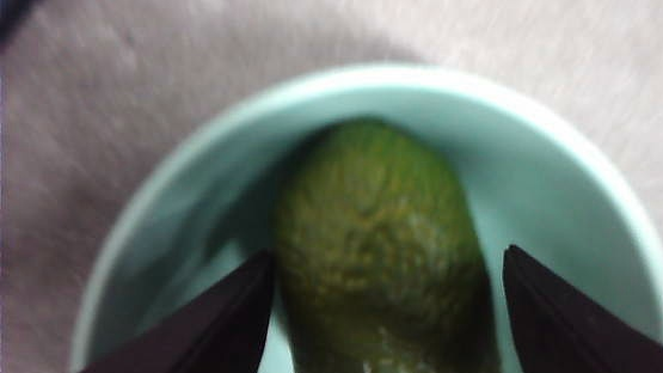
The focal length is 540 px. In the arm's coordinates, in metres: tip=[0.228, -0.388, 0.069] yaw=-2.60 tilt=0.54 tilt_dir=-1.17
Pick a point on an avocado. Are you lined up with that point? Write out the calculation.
Avocado: at (384, 279)
Spot straight below the gripper: (395, 263)
Offset right in the picture ≈ -0.005 m
Offset up in the picture ≈ -0.002 m
Picture right, in the arm's axes = (cos(yaw), sin(yaw)) = (cos(-2.60), sin(-2.60)) = (-0.857, -0.516)
Picture up, in the arm's axes = (-sin(yaw), cos(yaw)) = (0.516, -0.857)
Move = offset right × picture right + offset up × picture up = -0.005 × (-0.857, -0.516) + (-0.002) × (0.516, -0.857) = (0.003, 0.004) m
New position = tip + move = (0.228, -0.388) + (0.003, 0.004) = (0.231, -0.384) m
Length of the move = √(0.003² + 0.004²) = 0.005 m
Lined up (within 0.02 m)? 0.005 < 0.02, so yes
